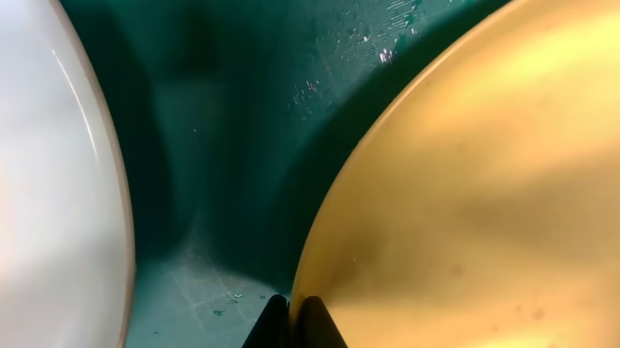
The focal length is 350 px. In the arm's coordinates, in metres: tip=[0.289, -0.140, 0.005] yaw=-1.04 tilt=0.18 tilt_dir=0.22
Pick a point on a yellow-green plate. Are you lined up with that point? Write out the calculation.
Yellow-green plate: at (463, 191)
Spot straight below the gripper: (290, 296)
Gap right in the image ≈ 0.047 m
Gap up in the image ≈ 0.034 m
Image right, in the arm's axes = (cos(yaw), sin(yaw)) = (cos(-1.04), sin(-1.04)) = (0.506, -0.862)
Image up, in the arm's axes = (-sin(yaw), cos(yaw)) = (0.862, 0.506)
Move = gap right × image right + gap up × image up = 0.047 × (0.506, -0.862) + 0.034 × (0.862, 0.506) = (0.053, -0.023) m
Goal = tip + move = (0.289, -0.140) + (0.053, -0.023) = (0.342, -0.163) m
Length of the move = √(0.053² + (-0.023)²) = 0.058 m
Lined up (within 0.02 m)? 0.058 ≥ 0.02, so no
